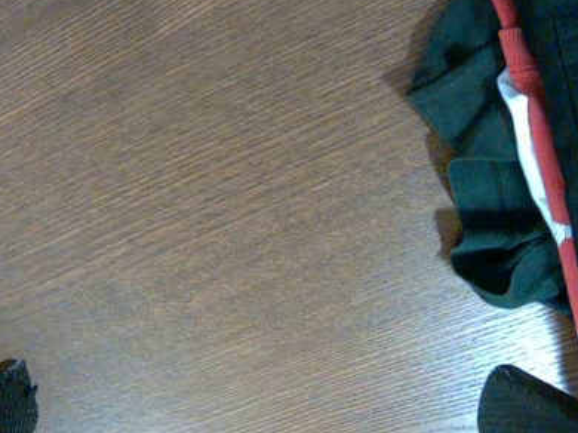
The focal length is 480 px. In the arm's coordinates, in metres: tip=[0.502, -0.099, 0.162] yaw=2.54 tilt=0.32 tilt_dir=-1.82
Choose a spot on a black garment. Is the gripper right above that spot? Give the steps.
Black garment: pixel (506, 260)
Spot straight below the gripper: (293, 237)
Error right in the picture ≈ 0.106 m
Error up in the picture ≈ -0.006 m
Picture right, in the arm's axes = (cos(yaw), sin(yaw)) = (cos(2.54), sin(2.54)) = (-0.824, 0.566)
Picture up, in the arm's axes = (-sin(yaw), cos(yaw)) = (-0.566, -0.824)
Move = error right × picture right + error up × picture up = 0.106 × (-0.824, 0.566) + (-0.006) × (-0.566, -0.824) = (-0.084, 0.065) m
New position = tip + move = (0.502, -0.099) + (-0.084, 0.065) = (0.418, -0.034) m
Distance to move = √((-0.084)² + 0.065²) = 0.106 m
Lined up (within 0.02 m)? 0.106 ≥ 0.02, so no
